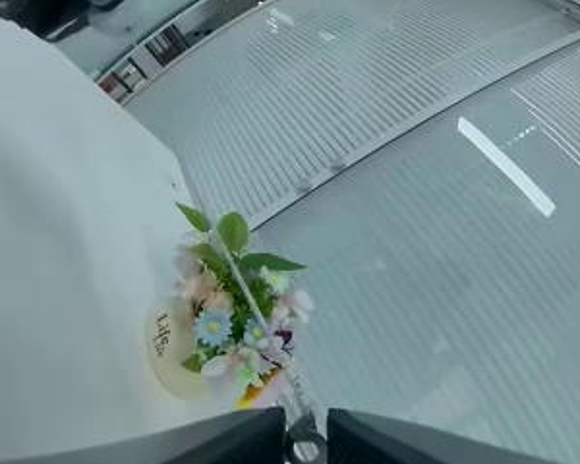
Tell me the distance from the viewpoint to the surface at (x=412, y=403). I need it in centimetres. ~42.9 centimetres
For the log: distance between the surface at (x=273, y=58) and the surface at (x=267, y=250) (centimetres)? ~76.1 centimetres
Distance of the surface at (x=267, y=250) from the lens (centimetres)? ~65.7 centimetres
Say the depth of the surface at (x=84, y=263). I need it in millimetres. ~306 millimetres
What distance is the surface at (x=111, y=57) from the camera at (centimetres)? ~170.6 centimetres
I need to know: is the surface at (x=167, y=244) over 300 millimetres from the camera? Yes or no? Yes
